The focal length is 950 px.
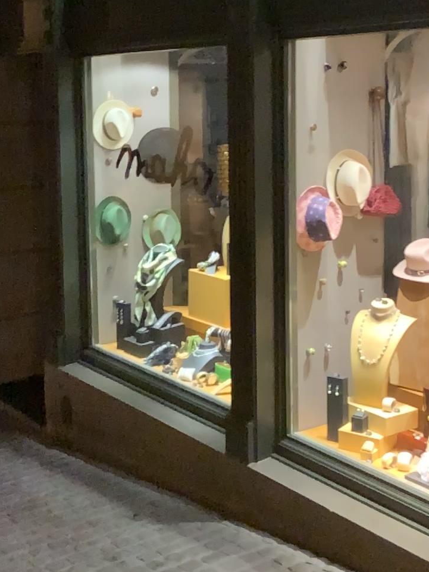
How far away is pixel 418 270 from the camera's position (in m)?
4.50

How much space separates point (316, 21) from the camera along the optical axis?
382 cm

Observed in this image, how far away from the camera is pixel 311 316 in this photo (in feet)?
14.9

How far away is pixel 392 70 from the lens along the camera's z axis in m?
4.49

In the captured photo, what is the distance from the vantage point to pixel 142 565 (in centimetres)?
398

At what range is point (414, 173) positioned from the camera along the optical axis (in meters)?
4.65

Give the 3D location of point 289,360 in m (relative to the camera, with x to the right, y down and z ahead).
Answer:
(0.35, 0.34, 4.49)

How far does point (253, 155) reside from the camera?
13.8 feet

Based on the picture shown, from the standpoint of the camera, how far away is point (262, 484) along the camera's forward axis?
428 cm

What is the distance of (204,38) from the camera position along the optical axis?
4651 mm

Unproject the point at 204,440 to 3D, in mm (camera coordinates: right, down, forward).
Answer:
(-47, 741, 4730)
